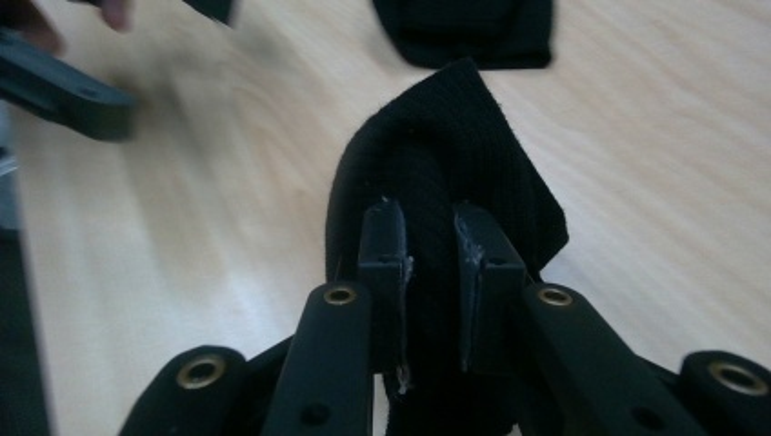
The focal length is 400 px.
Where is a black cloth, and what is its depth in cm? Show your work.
Position in the image: (442, 31)
Opposite edges: (388, 34), (550, 34)
Size in pixels = 550 − 388 = 162 px
Actual size ≈ 9.1 cm
Depth = focal length × actual size ÷ size in pixels = 400 × 9.1 ÷ 162 = 22.5 cm
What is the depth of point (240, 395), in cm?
5.6
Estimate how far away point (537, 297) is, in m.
0.07
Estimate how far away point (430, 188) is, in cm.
9.2
